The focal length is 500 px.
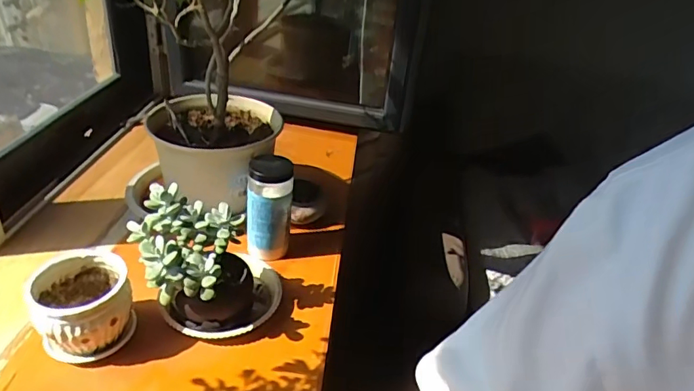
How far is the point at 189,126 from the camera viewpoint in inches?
31.17

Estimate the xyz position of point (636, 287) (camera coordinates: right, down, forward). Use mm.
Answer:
(121, 39, 208)

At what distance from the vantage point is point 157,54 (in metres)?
1.061

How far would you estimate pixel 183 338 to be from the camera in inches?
23.28

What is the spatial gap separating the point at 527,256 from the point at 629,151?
91.6 centimetres

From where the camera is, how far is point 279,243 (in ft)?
2.402

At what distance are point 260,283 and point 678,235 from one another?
1.849 feet

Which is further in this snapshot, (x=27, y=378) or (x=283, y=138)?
(x=283, y=138)

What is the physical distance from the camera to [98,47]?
1.100m

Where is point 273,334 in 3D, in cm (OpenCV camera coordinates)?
(-9.3, 17.6, 62.7)

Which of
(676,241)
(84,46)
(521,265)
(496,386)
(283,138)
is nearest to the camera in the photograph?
(676,241)

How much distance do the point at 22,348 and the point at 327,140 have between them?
2.164 ft

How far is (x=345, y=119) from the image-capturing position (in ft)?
3.489

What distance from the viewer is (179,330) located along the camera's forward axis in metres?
0.599

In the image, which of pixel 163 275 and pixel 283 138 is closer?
pixel 163 275

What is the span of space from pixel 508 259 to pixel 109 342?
3.975 feet

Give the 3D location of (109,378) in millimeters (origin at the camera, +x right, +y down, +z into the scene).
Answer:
(-265, 204, 554)

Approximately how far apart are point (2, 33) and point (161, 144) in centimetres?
80.7

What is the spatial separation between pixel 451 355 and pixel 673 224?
0.192 m

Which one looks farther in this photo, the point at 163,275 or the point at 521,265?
the point at 521,265

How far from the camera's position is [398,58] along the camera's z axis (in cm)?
99.0

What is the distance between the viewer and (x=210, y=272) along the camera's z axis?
0.554 metres

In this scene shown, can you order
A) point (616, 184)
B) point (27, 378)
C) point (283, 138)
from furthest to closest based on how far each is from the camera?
point (283, 138) → point (27, 378) → point (616, 184)
